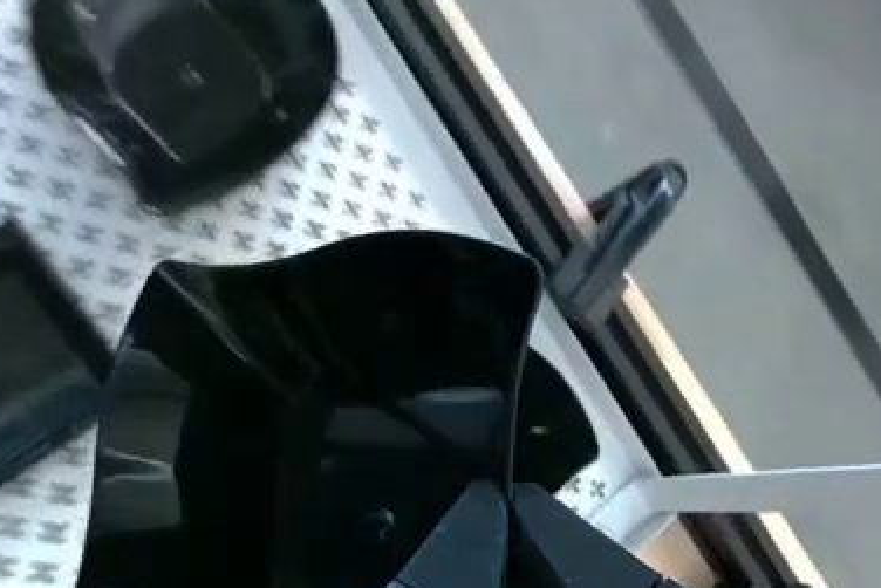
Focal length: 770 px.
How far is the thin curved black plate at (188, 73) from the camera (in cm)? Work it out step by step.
Real size ≈ 8.0 cm
Opposite edges: (55, 93), (329, 93)
Size in pixels = 329 - 55 = 274 px
Distance from the camera = focal length * real size / size in pixels = 770 * 8.0 / 274 = 22.5 cm
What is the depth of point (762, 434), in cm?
143.4
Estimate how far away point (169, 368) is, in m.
0.145
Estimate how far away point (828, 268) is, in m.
1.562
